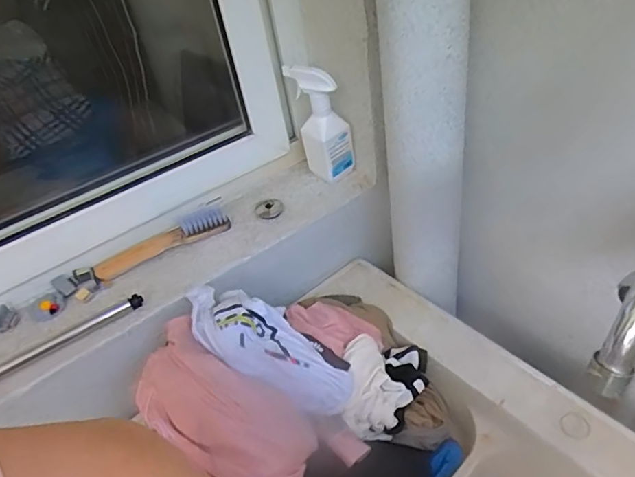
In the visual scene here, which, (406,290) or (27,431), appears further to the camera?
(406,290)

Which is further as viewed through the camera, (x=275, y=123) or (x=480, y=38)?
(x=275, y=123)

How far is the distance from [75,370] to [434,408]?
0.49 meters

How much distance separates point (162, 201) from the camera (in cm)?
75.5

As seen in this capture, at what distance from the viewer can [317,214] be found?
0.79 meters

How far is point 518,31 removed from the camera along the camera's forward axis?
58.1 centimetres

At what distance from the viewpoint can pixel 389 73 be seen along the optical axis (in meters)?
0.59

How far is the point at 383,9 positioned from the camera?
0.55 meters

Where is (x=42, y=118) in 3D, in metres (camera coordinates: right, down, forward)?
(-1.039, -0.454, 1.935)

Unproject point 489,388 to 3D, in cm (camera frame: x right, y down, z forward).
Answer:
(23.7, 20.6, 65.8)

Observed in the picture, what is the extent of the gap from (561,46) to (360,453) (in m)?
0.55

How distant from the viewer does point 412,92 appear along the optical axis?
1.928 feet

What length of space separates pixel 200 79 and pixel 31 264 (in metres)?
0.53

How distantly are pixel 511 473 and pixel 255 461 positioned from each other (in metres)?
0.39

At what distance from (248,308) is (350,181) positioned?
32.5 cm

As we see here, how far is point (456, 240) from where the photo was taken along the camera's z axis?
2.473 feet

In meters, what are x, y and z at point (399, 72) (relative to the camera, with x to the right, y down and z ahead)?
(0.098, -0.197, 0.576)

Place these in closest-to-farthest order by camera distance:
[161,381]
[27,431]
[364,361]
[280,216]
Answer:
[27,431] < [161,381] < [364,361] < [280,216]

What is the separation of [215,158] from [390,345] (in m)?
0.40

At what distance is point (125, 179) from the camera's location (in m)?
0.74

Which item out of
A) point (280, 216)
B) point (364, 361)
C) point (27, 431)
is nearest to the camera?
point (27, 431)

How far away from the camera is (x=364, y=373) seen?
65.2 centimetres
